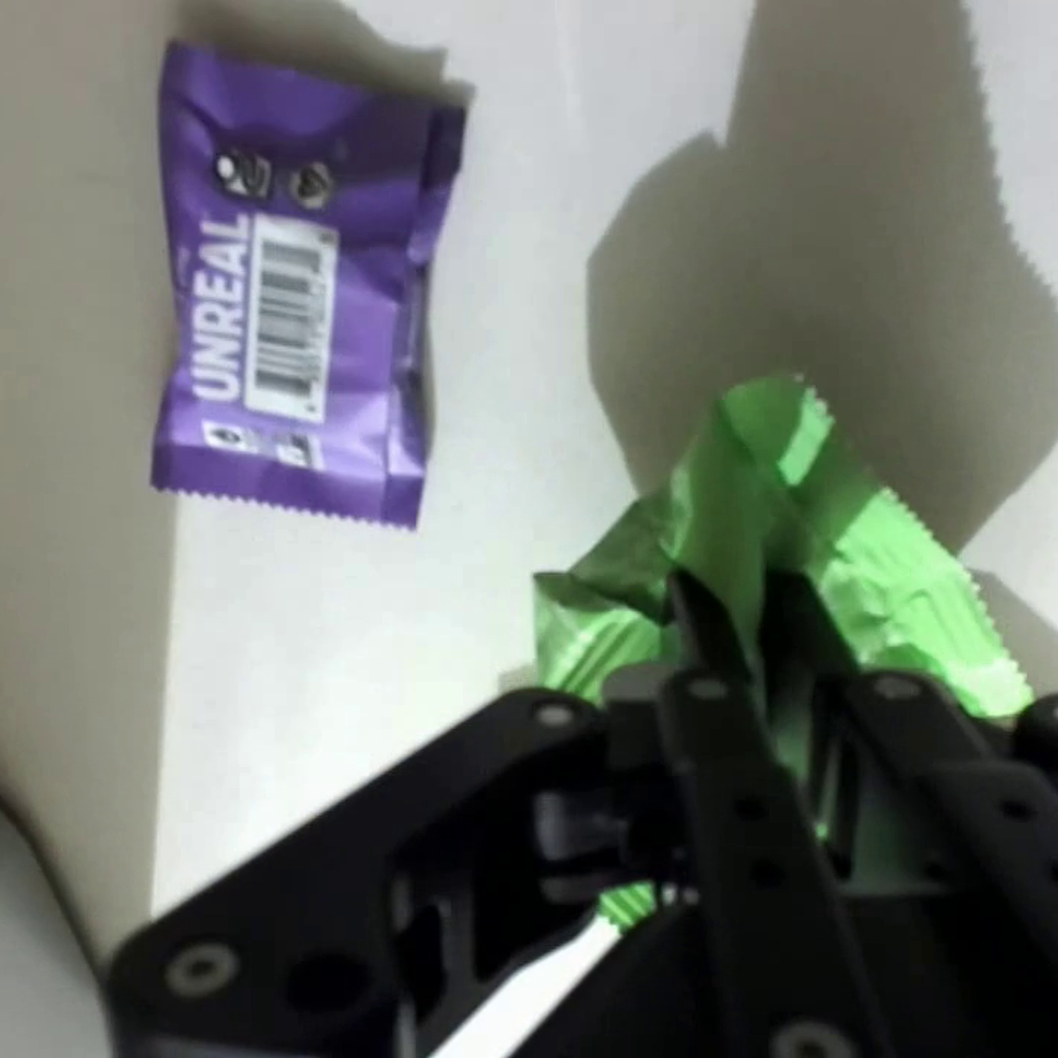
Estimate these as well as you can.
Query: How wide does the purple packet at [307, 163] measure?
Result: approx. 1.6 inches
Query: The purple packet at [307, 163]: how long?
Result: approx. 2.8 inches
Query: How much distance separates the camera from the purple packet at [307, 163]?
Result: approx. 6.6 inches
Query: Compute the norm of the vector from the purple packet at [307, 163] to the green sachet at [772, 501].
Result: approx. 3.5 inches
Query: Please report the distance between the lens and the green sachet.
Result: approx. 6.4 inches
